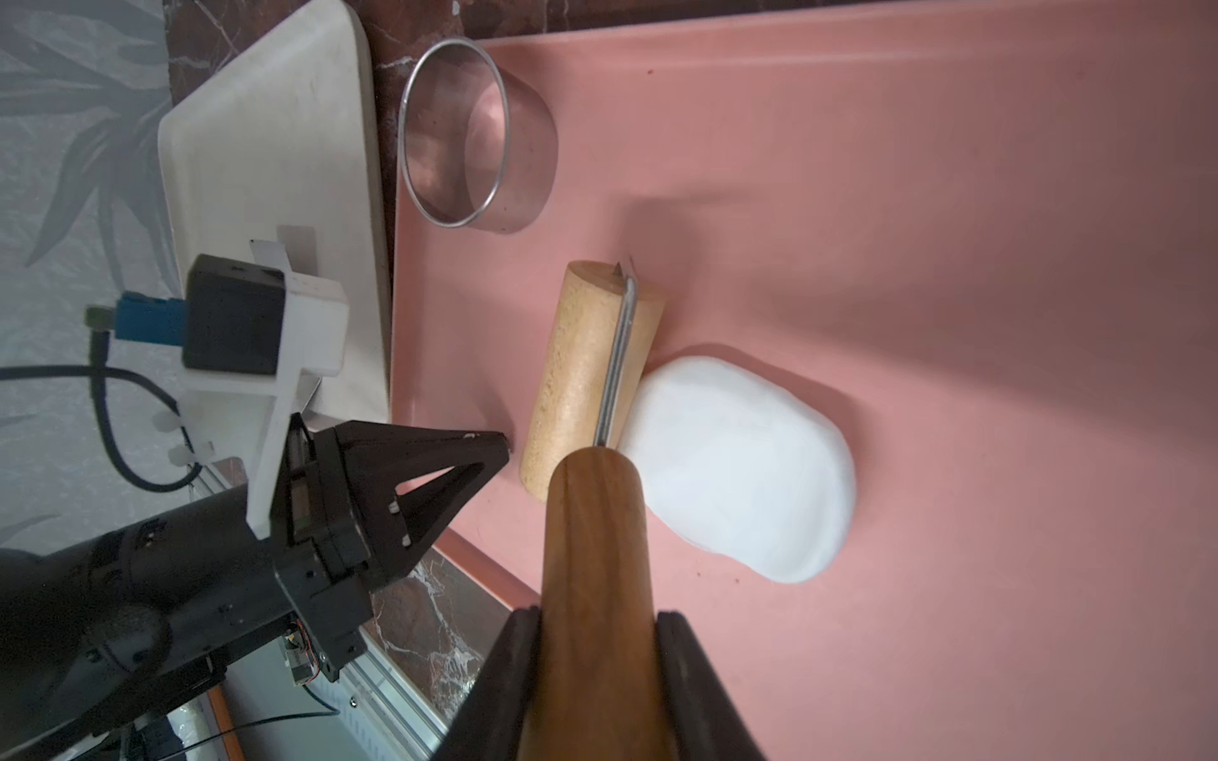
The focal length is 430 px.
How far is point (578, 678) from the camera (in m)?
0.067
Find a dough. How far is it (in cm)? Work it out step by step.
Location: (742, 461)
Edge pixels: (703, 548), (776, 386)
Size in pixels = sqrt((776 - 703)^2 + (548 - 386)^2) = 178 px
True size: about 7.3 cm
Distance from the camera = focal length * true size / size in pixels = 430 * 7.3 / 178 = 17.6 cm
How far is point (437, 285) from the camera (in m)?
0.258
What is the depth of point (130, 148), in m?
0.479
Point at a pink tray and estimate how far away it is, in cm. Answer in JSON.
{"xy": [911, 194], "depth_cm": 13.2}
